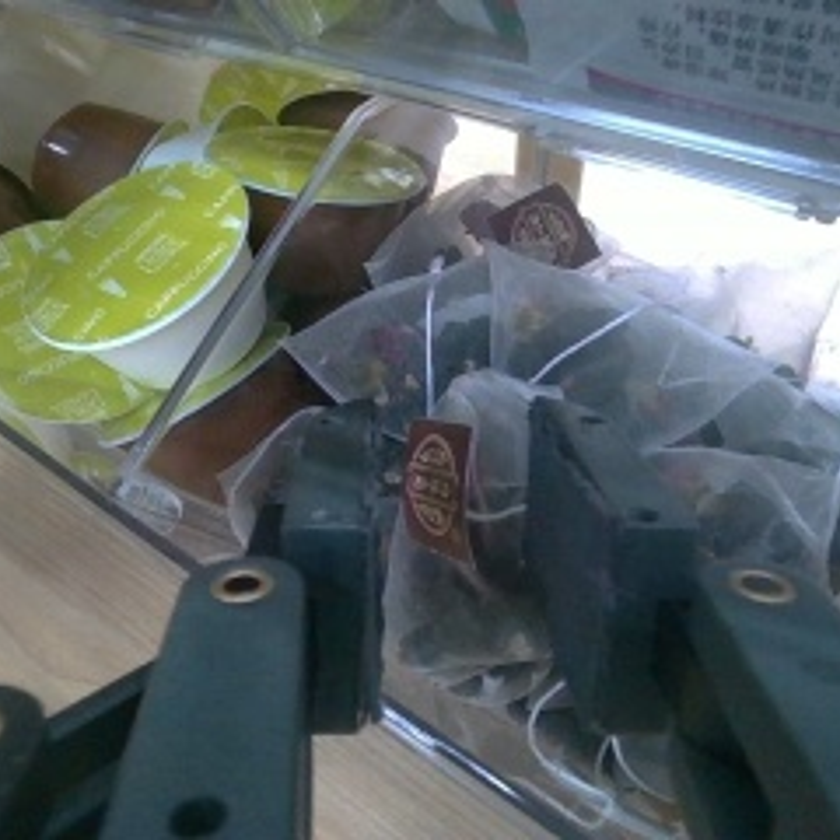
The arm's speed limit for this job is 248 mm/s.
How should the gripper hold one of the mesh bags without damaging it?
Gently, so the mesh doesn't tear
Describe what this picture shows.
A dark two-jaw gripper reaches into a clear divided container holding mesh tea bags on one side and green-lidded drink capsules on the other.
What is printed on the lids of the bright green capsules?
The word CAPPUCCINO in pale letters
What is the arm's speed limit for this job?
The arm's speed limit is 248 mm/s.
